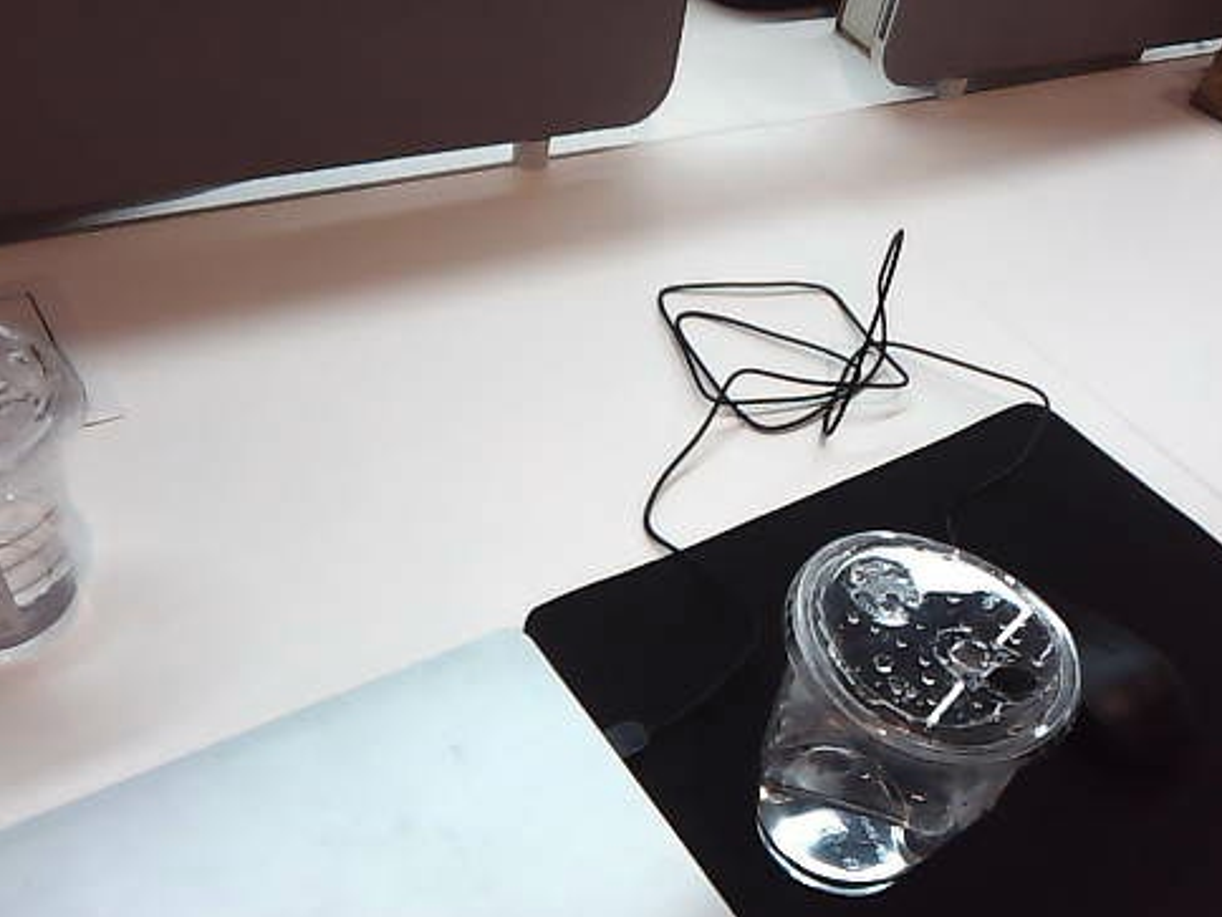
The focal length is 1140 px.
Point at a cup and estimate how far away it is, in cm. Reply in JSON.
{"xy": [932, 678], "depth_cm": 36.0}
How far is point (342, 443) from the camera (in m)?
0.557
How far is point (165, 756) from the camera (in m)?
0.427
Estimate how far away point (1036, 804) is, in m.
0.482
